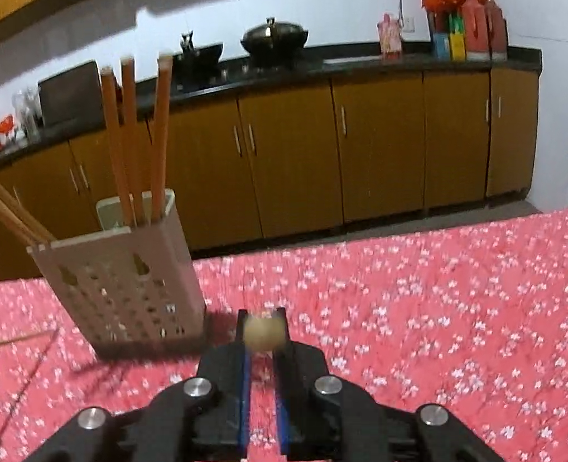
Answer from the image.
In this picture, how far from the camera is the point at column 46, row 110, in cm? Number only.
157.6
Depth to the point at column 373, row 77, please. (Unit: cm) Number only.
127.5
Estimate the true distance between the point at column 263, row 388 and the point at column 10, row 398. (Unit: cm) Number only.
27.8
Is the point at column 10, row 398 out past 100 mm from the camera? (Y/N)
Y
